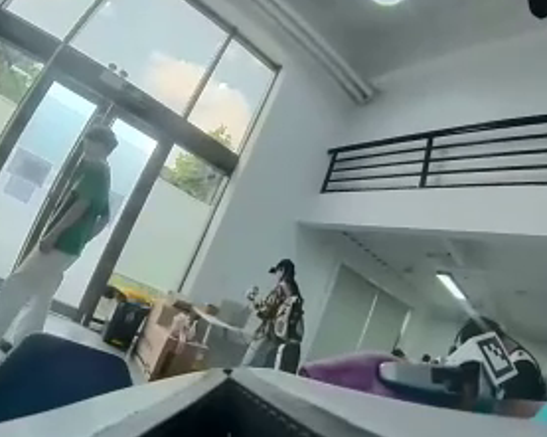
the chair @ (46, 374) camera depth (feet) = 1.7
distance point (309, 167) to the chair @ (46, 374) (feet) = 13.7
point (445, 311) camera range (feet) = 21.5
